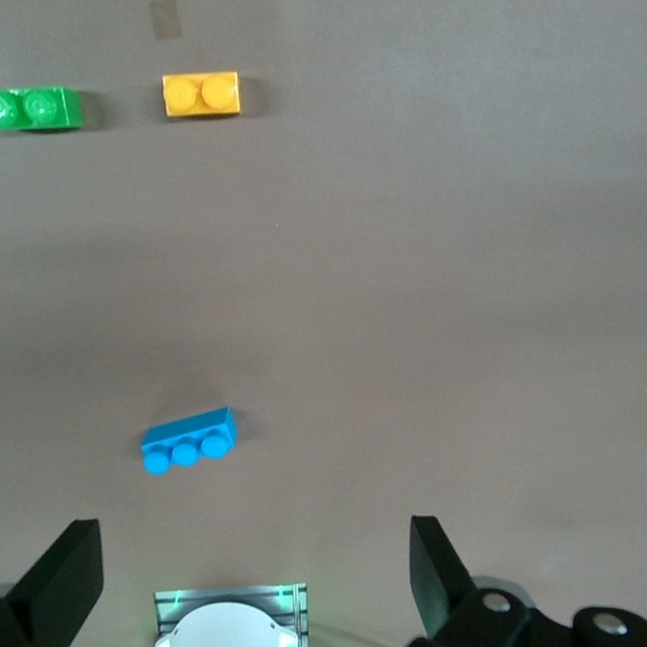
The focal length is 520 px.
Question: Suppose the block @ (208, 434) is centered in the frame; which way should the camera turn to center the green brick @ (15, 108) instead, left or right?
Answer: Left

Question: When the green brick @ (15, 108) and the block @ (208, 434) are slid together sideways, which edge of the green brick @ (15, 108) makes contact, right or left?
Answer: Right

